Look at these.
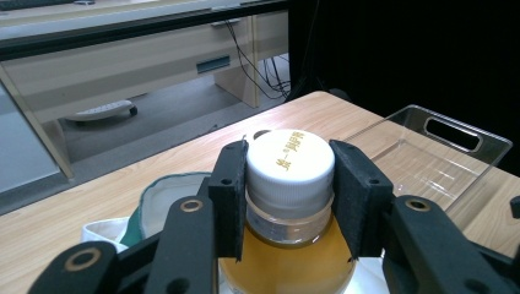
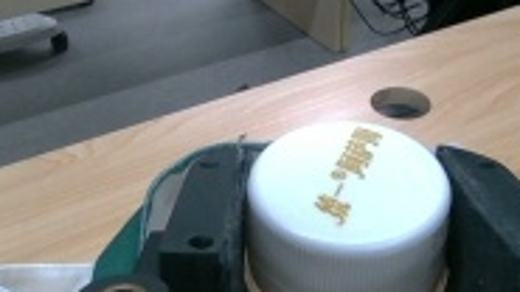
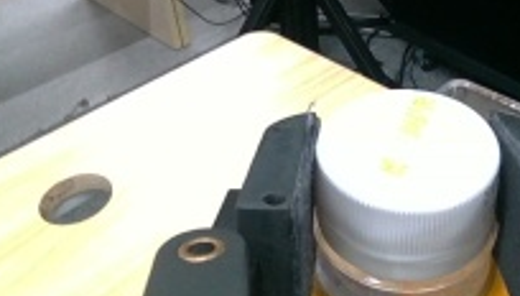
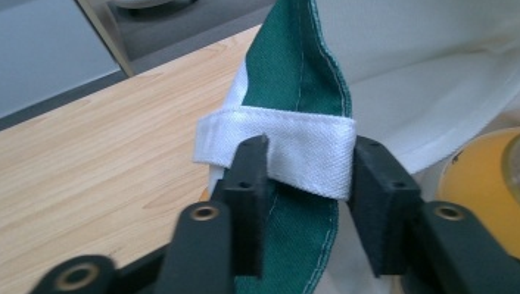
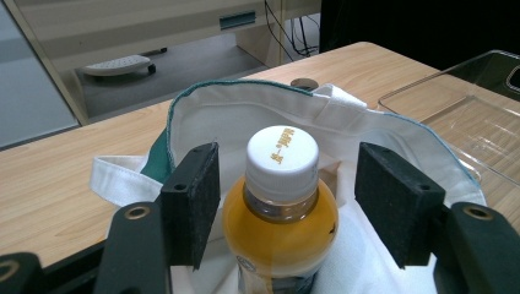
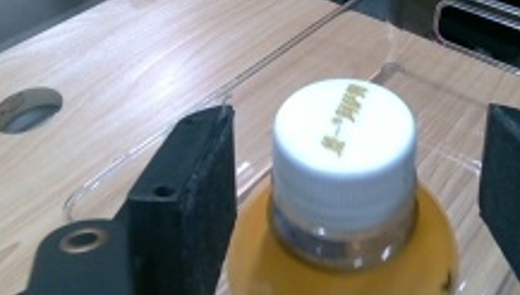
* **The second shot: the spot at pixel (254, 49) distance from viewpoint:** 74.3 inches
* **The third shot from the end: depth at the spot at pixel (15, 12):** 42.7 inches
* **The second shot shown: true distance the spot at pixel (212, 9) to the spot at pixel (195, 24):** 4.4 inches
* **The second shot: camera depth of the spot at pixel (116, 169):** 17.5 inches
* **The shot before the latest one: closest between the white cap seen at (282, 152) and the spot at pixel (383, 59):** the white cap seen at (282, 152)
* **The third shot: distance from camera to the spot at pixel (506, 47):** 51.7 inches
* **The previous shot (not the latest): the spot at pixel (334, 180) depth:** 10.0 inches
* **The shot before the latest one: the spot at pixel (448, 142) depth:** 13.9 inches
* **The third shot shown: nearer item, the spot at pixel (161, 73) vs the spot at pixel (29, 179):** the spot at pixel (29, 179)
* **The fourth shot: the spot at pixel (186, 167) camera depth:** 11.2 inches
